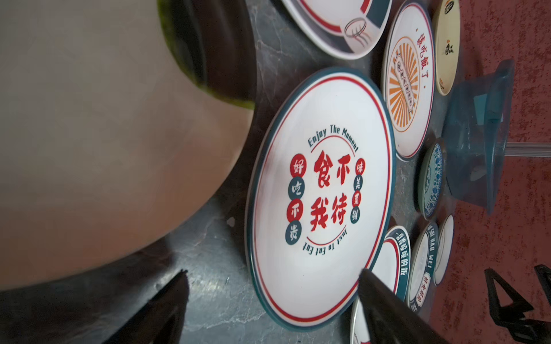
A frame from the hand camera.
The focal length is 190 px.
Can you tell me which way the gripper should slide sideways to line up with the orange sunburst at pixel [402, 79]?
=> right
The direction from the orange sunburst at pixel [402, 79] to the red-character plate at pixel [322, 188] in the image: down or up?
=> down
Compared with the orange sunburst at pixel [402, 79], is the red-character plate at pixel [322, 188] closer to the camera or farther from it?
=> closer
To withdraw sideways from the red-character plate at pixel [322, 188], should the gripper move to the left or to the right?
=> left
